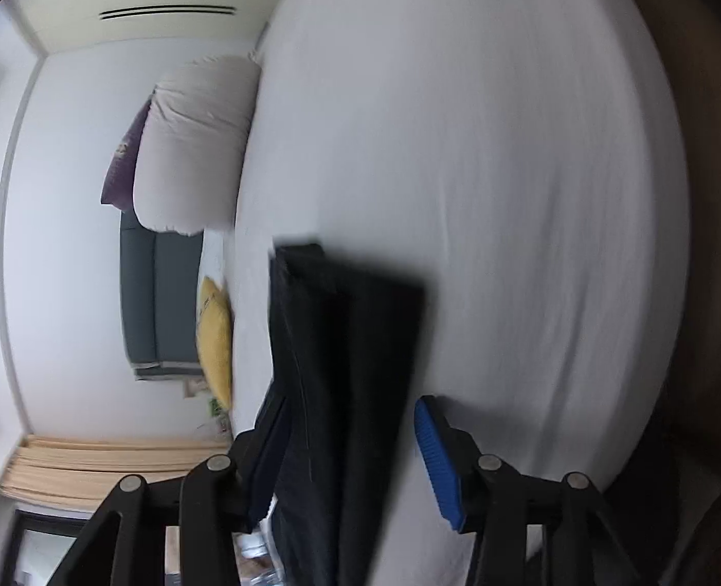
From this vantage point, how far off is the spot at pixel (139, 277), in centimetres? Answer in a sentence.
That's 186.1 cm.
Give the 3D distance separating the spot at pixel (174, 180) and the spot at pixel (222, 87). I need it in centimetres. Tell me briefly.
roughly 37.0 cm
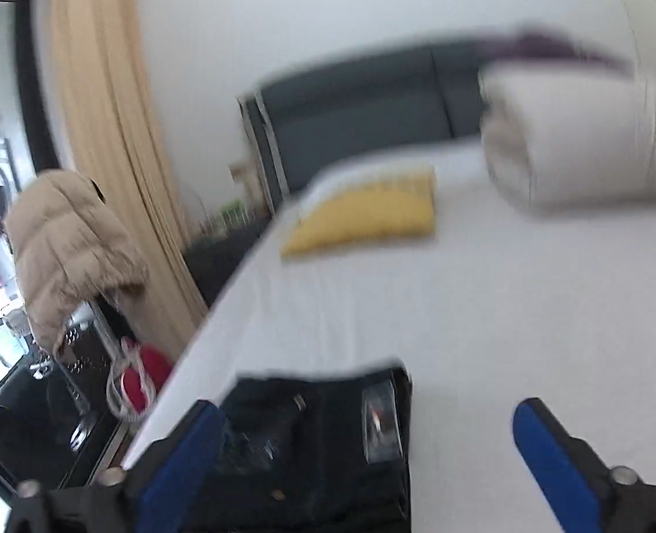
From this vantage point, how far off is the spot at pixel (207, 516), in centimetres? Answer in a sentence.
That's 27.2 cm.
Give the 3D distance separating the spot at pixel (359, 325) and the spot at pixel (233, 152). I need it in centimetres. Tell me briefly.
roughly 180.8 cm
